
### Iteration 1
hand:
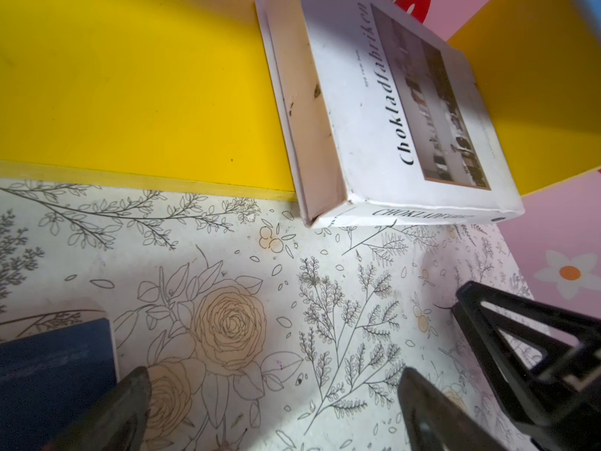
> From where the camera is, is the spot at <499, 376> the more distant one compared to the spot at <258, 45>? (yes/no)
no

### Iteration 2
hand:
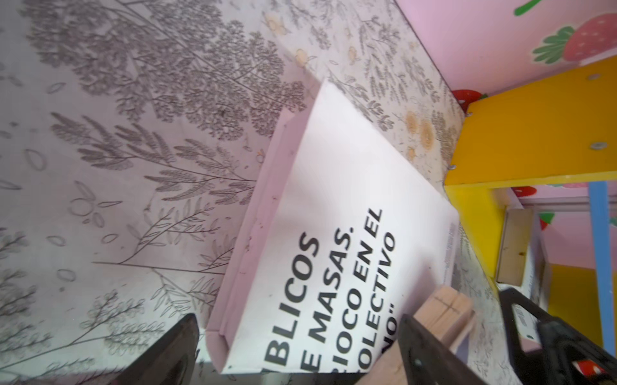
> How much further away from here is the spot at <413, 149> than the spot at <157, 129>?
approx. 165 mm
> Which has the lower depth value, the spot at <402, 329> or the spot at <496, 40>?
the spot at <402, 329>
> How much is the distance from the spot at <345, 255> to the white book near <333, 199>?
approx. 36 mm
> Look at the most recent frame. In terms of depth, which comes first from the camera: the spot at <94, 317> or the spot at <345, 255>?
the spot at <94, 317>
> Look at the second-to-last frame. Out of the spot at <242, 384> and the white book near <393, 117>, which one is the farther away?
the white book near <393, 117>
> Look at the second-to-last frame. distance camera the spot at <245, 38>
approx. 182 mm
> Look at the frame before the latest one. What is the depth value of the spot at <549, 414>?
approx. 141 mm
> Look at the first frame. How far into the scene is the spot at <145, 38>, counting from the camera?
approx. 137 mm
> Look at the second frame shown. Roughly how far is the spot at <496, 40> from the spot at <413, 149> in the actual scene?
approx. 212 mm
